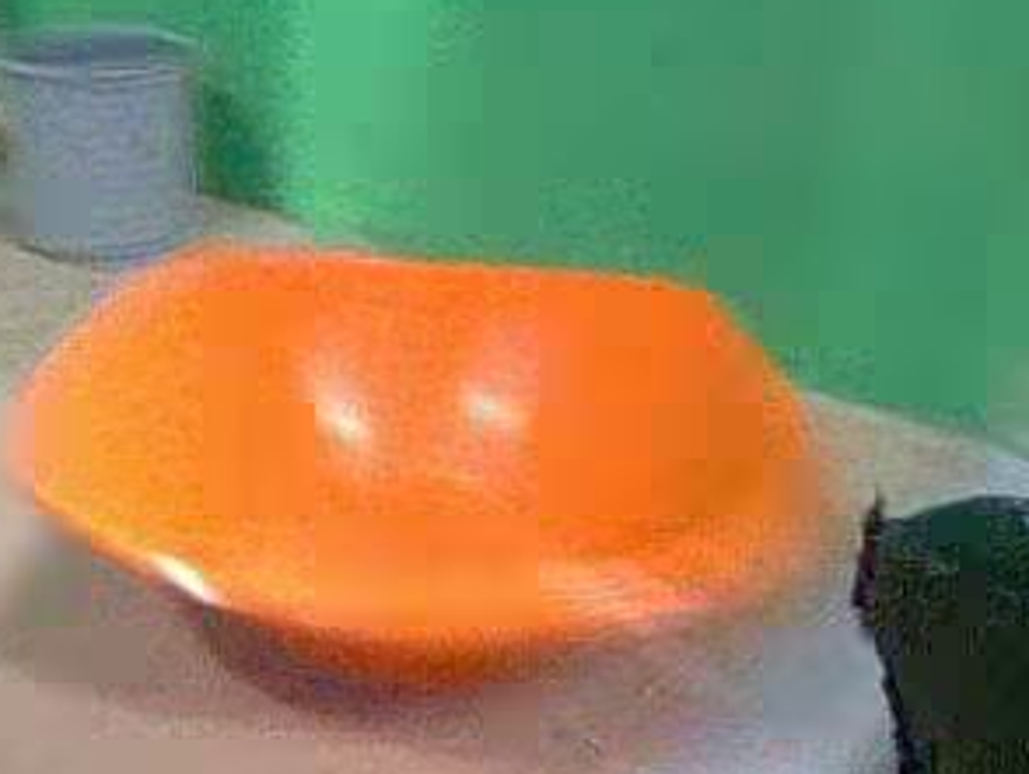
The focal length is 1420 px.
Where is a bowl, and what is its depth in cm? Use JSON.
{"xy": [400, 460], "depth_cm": 41.1}
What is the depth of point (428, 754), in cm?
31.5
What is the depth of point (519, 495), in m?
0.40
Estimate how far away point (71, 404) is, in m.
0.36
